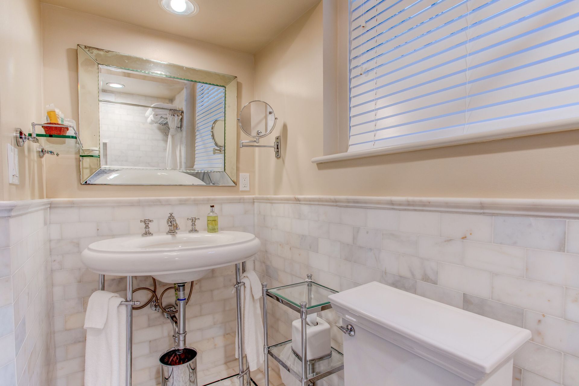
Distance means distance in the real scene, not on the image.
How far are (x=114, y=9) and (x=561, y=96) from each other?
6.48 ft

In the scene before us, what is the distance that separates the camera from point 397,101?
1.23 meters

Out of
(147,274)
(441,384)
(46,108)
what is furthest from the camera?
(46,108)

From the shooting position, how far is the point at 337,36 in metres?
1.53

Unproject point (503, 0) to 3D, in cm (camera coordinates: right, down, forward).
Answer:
(66, -59, 90)

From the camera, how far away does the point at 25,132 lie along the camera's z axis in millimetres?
1111

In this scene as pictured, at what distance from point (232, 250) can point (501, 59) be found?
1184mm

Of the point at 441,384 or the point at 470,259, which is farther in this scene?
the point at 470,259

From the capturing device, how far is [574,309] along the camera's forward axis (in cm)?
70

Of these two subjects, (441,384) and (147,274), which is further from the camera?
(147,274)

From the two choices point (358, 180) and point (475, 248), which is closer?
point (475, 248)

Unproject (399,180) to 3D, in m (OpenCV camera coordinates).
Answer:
(0.42, -0.05, 1.12)

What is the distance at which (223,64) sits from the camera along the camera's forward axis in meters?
2.00

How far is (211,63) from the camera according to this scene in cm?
196

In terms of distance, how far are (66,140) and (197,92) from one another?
822mm

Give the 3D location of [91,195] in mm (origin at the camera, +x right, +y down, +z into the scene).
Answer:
(-1076, 14, 1599)

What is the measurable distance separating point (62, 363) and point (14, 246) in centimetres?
98

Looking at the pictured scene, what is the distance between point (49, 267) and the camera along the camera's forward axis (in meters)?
1.45

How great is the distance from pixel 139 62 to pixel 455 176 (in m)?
1.74

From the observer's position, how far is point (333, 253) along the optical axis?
4.58ft

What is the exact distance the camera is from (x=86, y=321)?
1.20 metres

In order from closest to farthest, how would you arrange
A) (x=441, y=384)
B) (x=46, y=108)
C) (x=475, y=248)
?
(x=441, y=384), (x=475, y=248), (x=46, y=108)

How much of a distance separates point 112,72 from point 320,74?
1153 millimetres
